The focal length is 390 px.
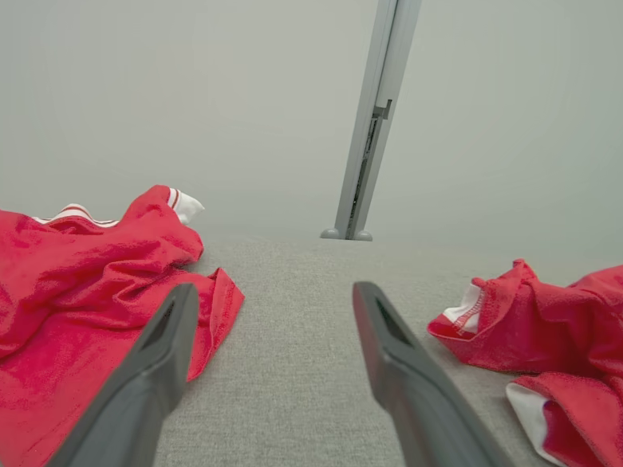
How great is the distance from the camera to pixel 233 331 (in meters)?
0.28

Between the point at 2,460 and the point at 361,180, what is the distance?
746 mm

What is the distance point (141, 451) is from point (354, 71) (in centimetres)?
74.5

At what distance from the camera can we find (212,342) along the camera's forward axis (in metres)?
0.25

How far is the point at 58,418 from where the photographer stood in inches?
6.83

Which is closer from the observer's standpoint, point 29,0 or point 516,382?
point 516,382

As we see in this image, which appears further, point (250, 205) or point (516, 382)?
point (250, 205)

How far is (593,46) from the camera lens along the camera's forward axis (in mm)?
766

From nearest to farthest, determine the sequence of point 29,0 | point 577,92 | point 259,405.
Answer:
1. point 259,405
2. point 29,0
3. point 577,92

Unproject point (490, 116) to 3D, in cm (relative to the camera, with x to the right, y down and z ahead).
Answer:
(34.4, -22.4, 79.6)

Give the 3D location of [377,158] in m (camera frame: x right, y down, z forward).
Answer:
(0.130, -0.146, 0.804)

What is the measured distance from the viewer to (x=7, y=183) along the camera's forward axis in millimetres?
714

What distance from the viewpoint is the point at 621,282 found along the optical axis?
25.2 cm

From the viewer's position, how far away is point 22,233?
34.3 cm

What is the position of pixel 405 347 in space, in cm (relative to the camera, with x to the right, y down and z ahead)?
(1.9, 2.3, 8.0)

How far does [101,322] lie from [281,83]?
57.6 cm

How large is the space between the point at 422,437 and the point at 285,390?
0.19 metres

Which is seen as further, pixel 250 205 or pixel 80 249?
pixel 250 205

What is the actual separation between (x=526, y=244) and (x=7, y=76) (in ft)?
3.60

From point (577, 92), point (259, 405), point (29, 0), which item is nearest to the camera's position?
point (259, 405)

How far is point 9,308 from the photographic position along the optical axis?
22.0 centimetres

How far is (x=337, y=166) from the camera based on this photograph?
31.31 inches

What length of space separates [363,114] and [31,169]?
635mm
